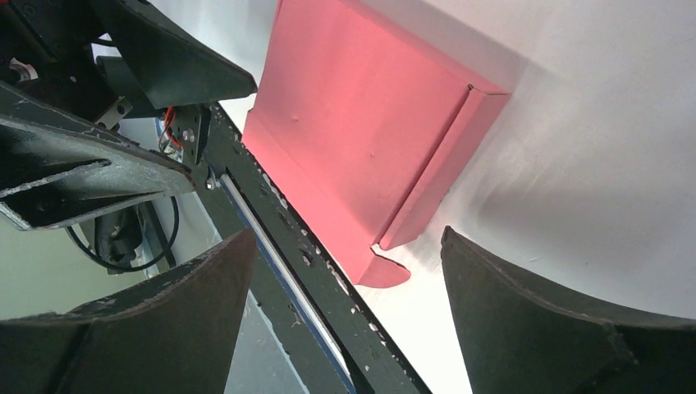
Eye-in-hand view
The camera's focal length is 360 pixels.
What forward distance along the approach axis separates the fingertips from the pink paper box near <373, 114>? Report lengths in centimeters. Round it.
~4 cm
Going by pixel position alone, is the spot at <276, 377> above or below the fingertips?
below
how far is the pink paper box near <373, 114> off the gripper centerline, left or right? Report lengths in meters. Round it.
right 0.01 m
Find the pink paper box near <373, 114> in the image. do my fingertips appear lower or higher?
lower
